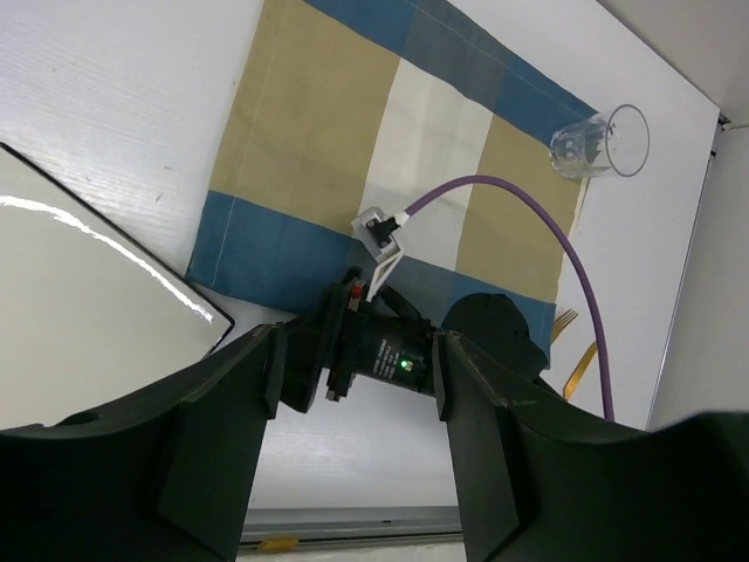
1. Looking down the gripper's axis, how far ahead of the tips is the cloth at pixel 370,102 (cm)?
Roughly 35.7 centimeters ahead of the tips.
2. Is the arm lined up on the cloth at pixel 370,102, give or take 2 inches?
no
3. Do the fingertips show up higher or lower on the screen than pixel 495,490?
In the image, the fingertips appear higher than pixel 495,490.
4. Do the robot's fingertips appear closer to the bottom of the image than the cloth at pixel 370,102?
Yes.
